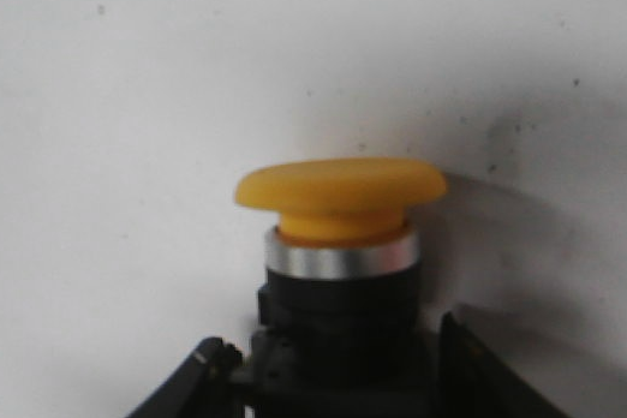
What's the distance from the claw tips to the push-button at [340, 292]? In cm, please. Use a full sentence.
The straight-line distance between the gripper tips and the push-button at [340, 292] is 2.5 centimetres.
